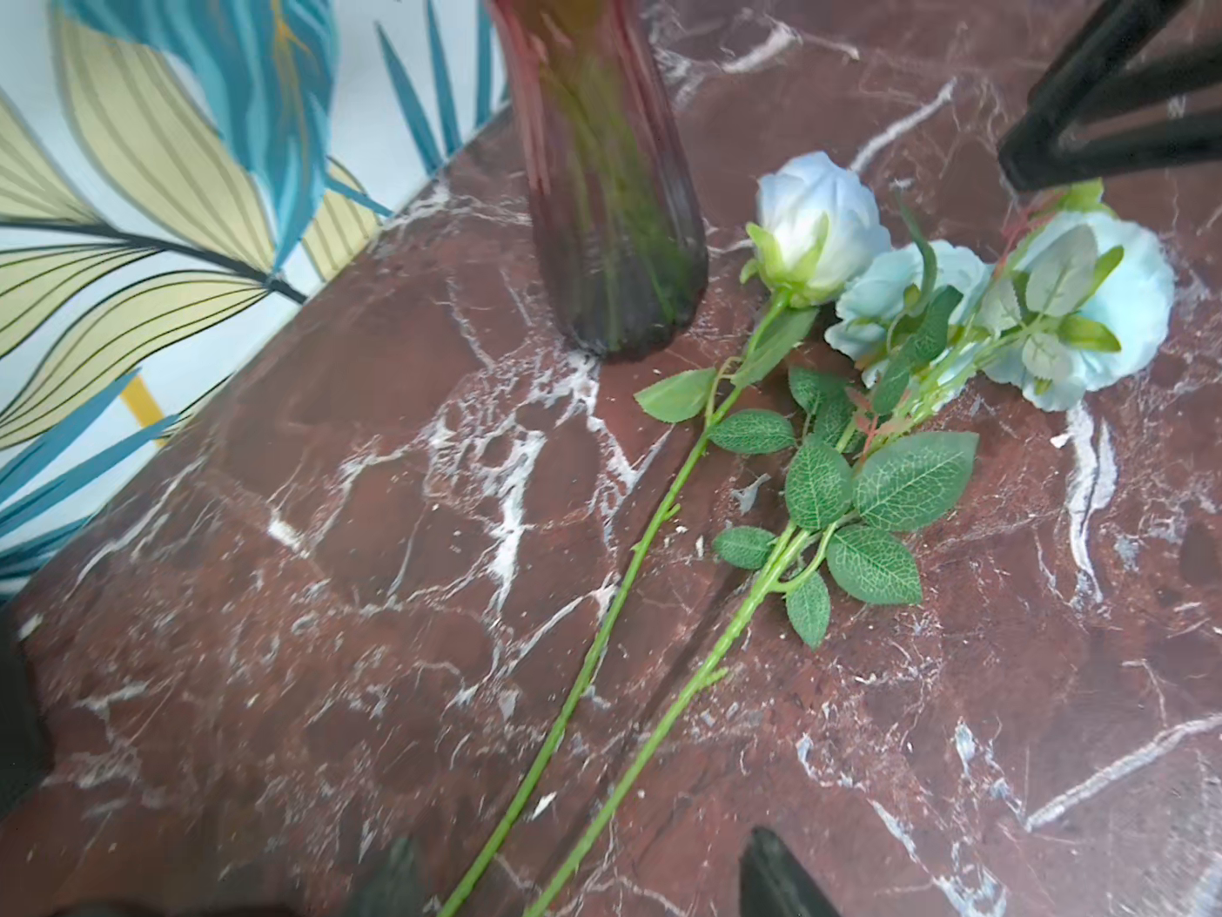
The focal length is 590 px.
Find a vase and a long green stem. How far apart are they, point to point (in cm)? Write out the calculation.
Vase: at (613, 201), depth: about 29.7 cm
Long green stem: at (793, 538), depth: about 27.3 cm
Offset in the image plane: about 17.9 cm
Depth offset = 29.7 - 27.3 = 2.4 cm
Straight-line distance = sqrt(offset in the image plane^2 + depth offset^2) = sqrt(17.9^2 + 2.4^2) = 18.1 cm
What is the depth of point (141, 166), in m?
0.411
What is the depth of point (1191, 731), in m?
0.229
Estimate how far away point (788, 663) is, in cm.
27.9
